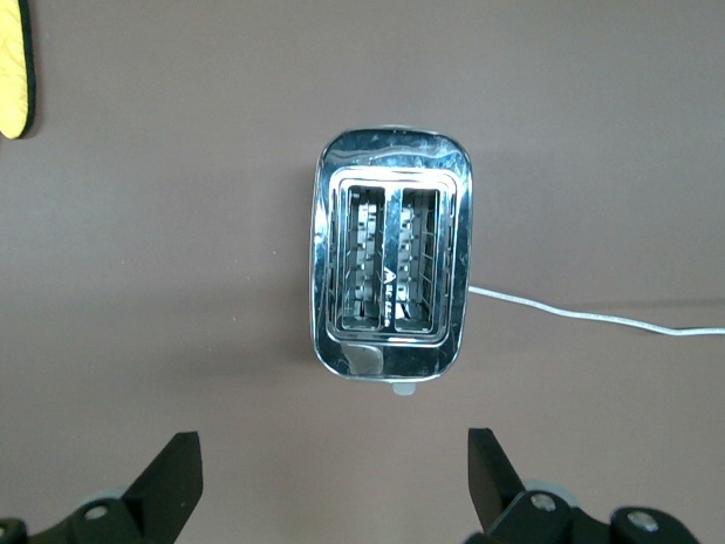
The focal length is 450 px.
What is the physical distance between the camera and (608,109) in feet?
1.961

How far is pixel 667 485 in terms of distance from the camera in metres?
0.658

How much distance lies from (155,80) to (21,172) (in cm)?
22.3

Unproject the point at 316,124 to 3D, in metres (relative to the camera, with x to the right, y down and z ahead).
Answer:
(-0.061, -0.196, 0.604)

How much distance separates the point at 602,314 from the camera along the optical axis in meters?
0.629

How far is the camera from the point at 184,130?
60.6 centimetres

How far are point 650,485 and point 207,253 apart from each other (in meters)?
0.722

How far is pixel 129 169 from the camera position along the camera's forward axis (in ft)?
2.007

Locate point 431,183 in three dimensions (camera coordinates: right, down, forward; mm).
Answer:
(66, -84, 431)

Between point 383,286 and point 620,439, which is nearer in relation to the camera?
point 383,286

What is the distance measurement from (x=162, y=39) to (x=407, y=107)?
1.097 feet

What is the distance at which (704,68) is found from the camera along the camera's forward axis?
0.590 m

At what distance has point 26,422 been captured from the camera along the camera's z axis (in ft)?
2.142

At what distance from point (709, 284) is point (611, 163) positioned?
0.721 feet

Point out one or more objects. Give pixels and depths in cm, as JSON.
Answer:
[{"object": "toaster", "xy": [391, 272], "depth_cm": 44.6}]

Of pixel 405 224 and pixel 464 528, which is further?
pixel 464 528

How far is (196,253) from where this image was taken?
0.624 meters

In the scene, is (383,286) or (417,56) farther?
(417,56)
